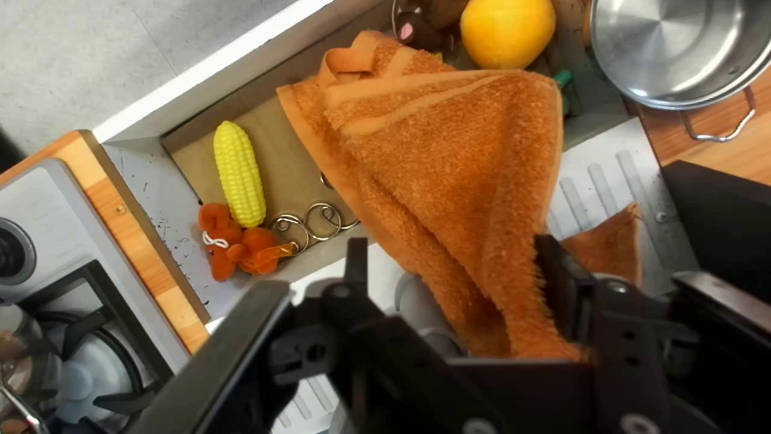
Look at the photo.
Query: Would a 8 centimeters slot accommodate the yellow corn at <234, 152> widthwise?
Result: yes
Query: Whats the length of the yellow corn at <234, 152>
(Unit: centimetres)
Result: 9.3 centimeters
